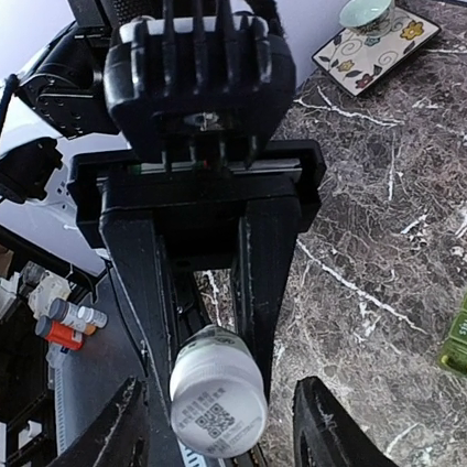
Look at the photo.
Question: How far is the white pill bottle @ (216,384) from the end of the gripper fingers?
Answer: 0.9 centimetres from the fingertips.

